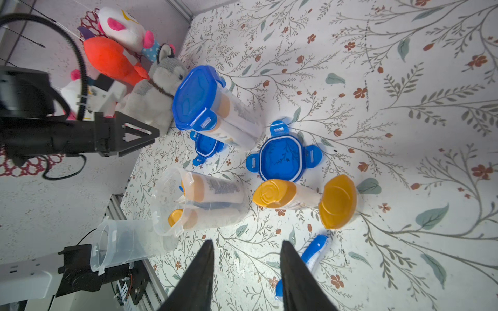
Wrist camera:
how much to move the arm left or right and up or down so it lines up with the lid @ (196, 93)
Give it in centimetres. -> 7.0 cm left; 5.0 cm up
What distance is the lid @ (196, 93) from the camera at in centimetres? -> 23.2 cm
